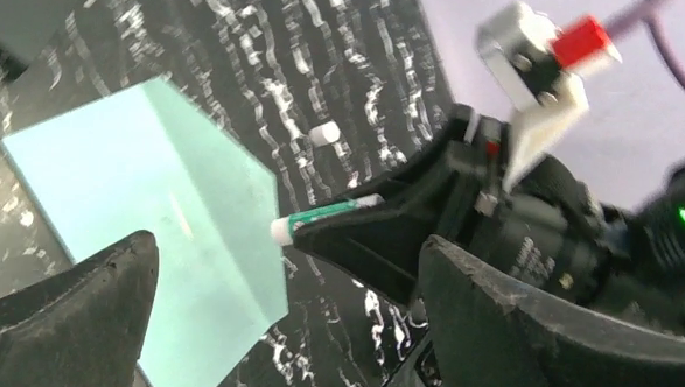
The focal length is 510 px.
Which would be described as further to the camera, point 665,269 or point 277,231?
point 277,231

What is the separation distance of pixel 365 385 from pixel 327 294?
10.2 centimetres

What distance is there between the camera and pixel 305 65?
1.723 ft

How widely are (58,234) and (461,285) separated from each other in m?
0.27

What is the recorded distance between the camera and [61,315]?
86 mm

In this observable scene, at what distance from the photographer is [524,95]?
0.23 meters

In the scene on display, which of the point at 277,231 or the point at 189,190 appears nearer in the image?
the point at 277,231

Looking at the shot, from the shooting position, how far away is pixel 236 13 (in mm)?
459

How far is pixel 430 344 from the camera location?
0.61 meters

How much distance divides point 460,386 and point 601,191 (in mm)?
759

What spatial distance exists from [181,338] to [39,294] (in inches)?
10.86

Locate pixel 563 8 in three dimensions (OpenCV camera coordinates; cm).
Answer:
(30.9, -26.1, 73.1)

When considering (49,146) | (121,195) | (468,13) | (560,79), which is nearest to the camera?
(560,79)

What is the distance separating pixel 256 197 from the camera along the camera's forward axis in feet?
1.42

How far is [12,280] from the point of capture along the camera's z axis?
0.27 meters

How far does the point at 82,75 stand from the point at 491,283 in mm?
318

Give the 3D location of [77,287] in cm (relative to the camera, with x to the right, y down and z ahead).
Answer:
(-5.3, 1.9, 9.6)

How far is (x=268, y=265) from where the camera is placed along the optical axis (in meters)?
0.43

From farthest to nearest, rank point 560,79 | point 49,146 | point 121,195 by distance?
point 121,195
point 49,146
point 560,79

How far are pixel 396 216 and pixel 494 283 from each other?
16.0 cm

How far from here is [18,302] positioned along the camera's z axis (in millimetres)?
87

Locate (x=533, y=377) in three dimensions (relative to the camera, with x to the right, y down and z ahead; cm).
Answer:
(3.0, 2.9, 8.4)

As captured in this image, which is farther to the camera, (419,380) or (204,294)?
(419,380)
